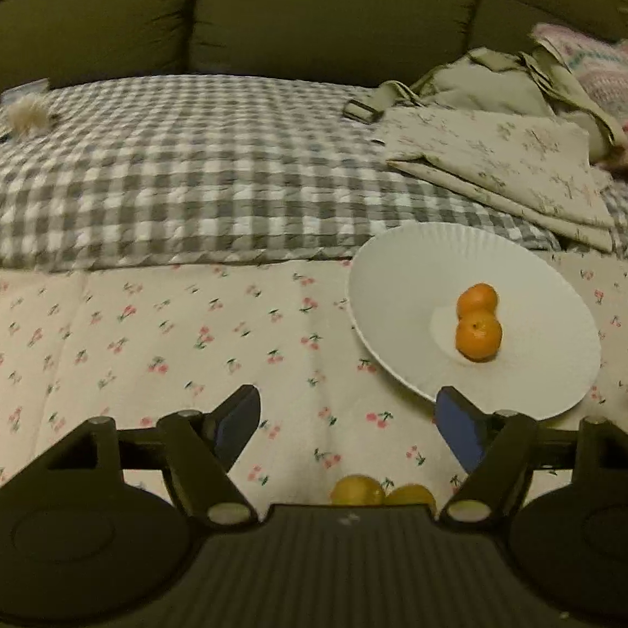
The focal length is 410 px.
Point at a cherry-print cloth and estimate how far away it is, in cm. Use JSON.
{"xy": [20, 355], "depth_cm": 24.6}
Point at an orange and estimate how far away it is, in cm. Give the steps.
Pixel: (479, 333)
Opposite edges: (476, 361), (481, 309)
Span in the image = sqrt((481 - 476)^2 + (361 - 309)^2) = 52 px
Real span ≈ 4.0 cm
Depth = focal length * real span / span in the image = 410 * 4.0 / 52 = 31.5 cm
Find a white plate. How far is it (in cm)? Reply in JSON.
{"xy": [409, 274], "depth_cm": 34.5}
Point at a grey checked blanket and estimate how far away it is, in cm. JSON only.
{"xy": [160, 170], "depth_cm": 34.7}
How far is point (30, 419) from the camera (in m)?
0.213
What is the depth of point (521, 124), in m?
0.516
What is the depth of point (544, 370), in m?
0.287
